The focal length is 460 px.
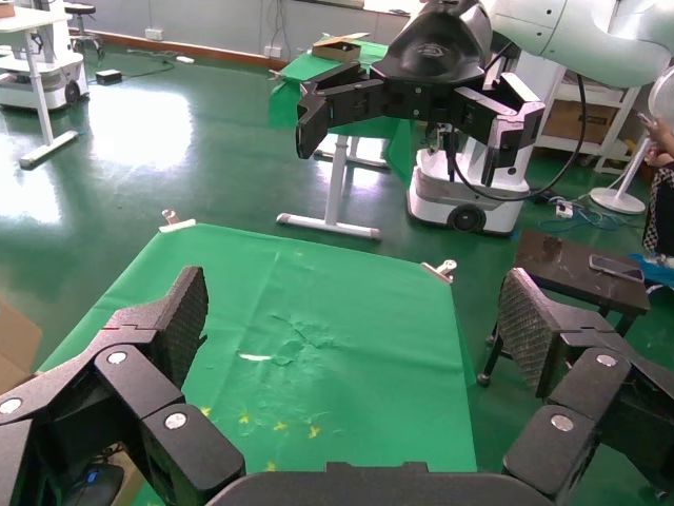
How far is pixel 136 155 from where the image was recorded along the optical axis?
8.907 ft

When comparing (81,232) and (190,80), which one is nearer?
(81,232)

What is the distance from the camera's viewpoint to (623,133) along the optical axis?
128.87 inches

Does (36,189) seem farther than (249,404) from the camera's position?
Yes

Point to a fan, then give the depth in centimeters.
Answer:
(673, 105), 245.6 centimeters

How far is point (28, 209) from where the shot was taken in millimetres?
2123

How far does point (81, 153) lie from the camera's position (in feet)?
8.714

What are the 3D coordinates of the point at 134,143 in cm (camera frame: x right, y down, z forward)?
(-127.2, -68.4, 284.1)

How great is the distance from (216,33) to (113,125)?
187.6 cm

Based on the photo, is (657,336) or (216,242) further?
(657,336)

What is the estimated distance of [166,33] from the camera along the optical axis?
14.518 ft

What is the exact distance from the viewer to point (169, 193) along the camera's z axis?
2.381 m

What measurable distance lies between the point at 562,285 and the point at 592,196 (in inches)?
69.68

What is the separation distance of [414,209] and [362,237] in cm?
32.5

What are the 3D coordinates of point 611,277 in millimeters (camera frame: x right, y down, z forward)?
(785, 71, 1323)

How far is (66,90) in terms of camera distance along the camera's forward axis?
3166mm

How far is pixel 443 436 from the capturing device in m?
0.586

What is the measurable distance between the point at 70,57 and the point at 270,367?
3.363m
